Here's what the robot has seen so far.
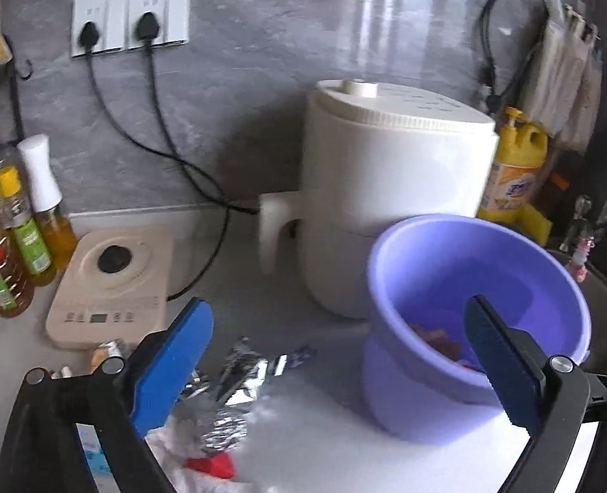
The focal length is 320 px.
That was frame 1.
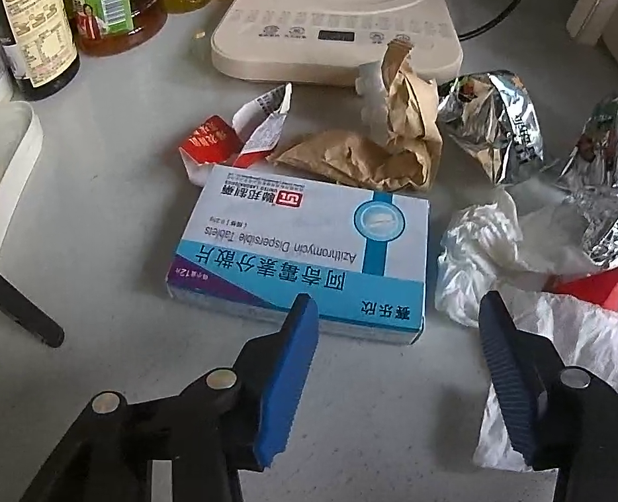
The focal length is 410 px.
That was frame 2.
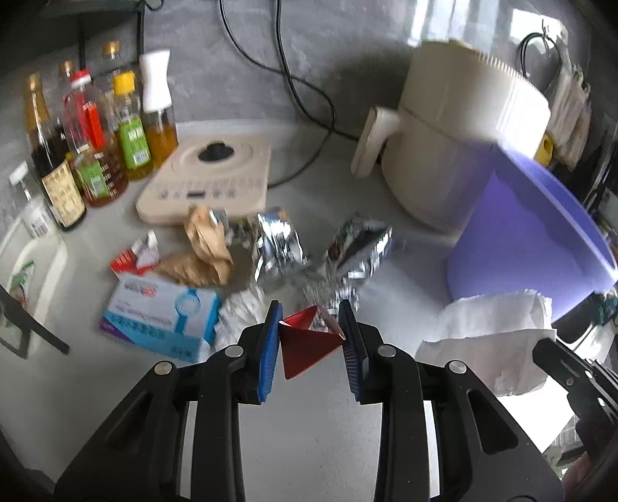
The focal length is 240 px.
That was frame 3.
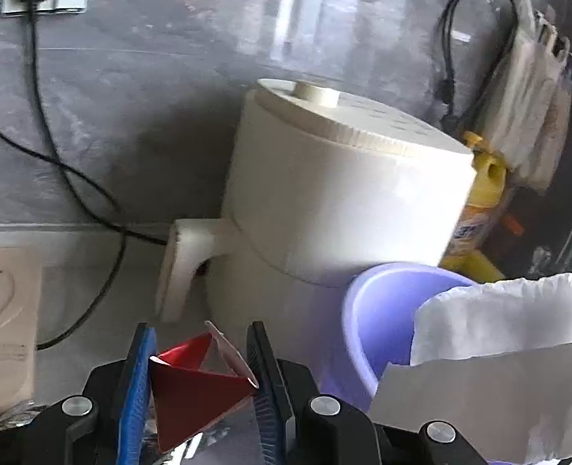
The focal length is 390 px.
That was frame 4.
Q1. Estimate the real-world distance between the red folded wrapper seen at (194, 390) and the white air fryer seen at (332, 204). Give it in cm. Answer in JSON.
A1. {"result_cm": 18.8}

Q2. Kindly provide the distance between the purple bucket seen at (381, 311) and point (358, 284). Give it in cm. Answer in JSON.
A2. {"result_cm": 5.6}

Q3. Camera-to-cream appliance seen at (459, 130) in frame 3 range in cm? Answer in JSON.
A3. {"result_cm": 20.2}

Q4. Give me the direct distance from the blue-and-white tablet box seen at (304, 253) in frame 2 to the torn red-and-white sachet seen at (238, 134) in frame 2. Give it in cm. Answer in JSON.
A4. {"result_cm": 7.6}

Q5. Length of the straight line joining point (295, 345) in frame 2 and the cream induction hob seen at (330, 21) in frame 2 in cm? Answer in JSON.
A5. {"result_cm": 23.4}

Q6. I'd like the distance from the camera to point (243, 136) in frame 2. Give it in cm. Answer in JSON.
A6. {"result_cm": 19.9}

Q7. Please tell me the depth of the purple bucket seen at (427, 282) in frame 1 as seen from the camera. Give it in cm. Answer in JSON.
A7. {"result_cm": 31.9}

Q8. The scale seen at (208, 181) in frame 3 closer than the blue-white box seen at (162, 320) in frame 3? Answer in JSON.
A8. {"result": false}

